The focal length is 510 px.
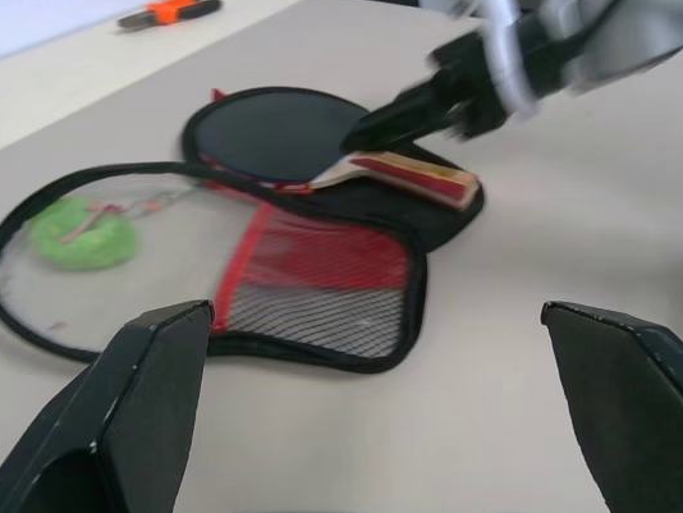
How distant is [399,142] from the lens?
0.353 m

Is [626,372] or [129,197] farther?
[129,197]

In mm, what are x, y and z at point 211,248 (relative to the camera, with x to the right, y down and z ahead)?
(-86, -5, 337)

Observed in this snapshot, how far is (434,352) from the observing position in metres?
0.271

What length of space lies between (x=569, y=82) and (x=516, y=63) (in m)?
0.035

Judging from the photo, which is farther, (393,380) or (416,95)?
(416,95)

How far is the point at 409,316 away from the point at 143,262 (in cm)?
17.2

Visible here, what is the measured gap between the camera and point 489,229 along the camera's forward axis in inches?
13.58

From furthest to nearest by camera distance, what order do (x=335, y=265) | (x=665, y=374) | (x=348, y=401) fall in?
(x=335, y=265), (x=348, y=401), (x=665, y=374)

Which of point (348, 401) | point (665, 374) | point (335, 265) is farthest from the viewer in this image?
point (335, 265)

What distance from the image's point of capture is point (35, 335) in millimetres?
266

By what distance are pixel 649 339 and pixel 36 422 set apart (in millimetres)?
83

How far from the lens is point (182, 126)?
47.1cm

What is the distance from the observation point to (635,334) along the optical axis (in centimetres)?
7.4

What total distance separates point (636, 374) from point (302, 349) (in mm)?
205

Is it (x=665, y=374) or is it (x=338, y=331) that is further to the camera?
(x=338, y=331)

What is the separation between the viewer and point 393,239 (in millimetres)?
329

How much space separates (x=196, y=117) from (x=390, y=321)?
29.2 cm

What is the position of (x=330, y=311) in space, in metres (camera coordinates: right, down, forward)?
(-0.006, 0.031, 0.291)

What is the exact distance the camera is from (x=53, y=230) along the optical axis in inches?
13.21

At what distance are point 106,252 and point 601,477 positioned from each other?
0.316m

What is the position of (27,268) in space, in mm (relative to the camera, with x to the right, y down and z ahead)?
(-199, 7, 319)

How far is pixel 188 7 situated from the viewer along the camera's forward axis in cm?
74.0
